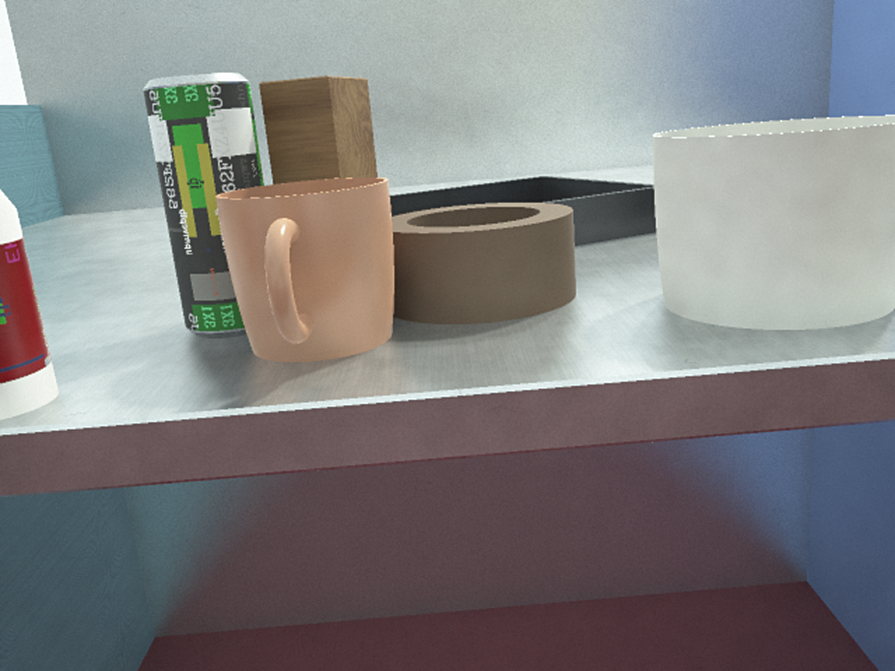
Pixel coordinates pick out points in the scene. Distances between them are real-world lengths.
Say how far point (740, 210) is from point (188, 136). 26.4 cm.
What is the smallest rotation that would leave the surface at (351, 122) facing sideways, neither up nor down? 0°.
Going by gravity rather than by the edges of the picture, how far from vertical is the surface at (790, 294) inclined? 5°.
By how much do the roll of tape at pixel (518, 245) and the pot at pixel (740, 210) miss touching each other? 4.5 cm.
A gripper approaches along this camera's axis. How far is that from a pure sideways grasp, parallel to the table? 16°.
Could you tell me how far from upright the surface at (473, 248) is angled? 0°.
